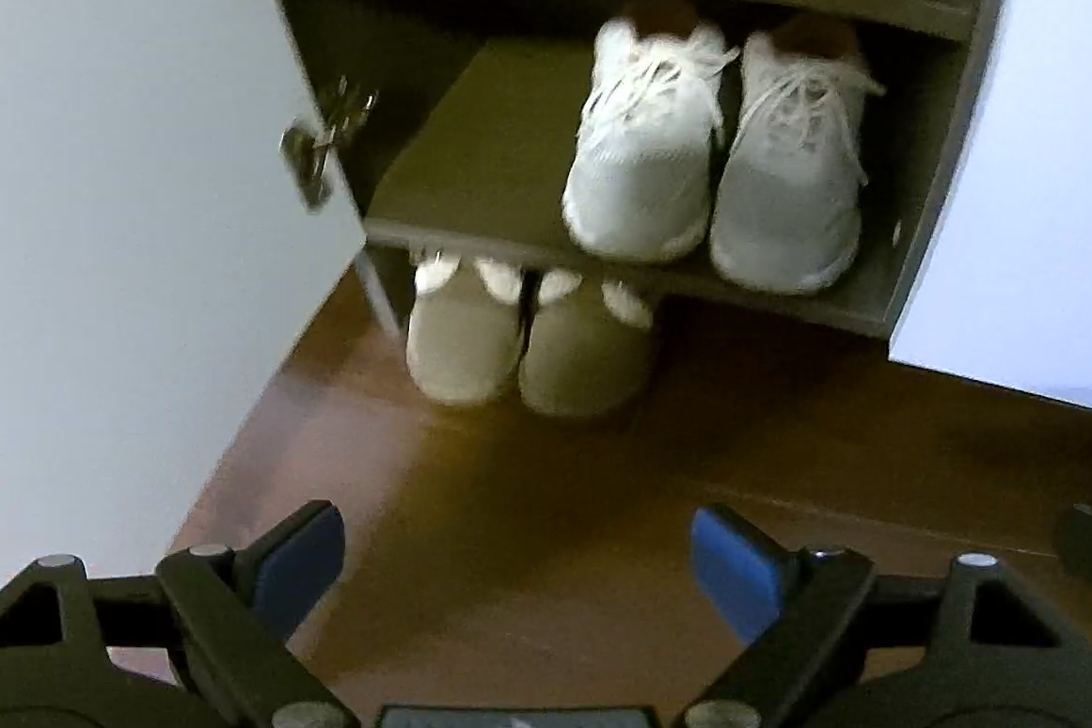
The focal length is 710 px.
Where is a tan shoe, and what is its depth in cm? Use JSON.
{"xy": [589, 358], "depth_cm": 50.6}
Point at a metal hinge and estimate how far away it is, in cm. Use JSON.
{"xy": [301, 150], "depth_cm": 43.1}
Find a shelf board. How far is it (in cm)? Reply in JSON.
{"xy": [479, 180], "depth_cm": 52.3}
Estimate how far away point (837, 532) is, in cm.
46.5
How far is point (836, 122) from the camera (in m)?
0.367
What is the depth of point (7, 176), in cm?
23.7
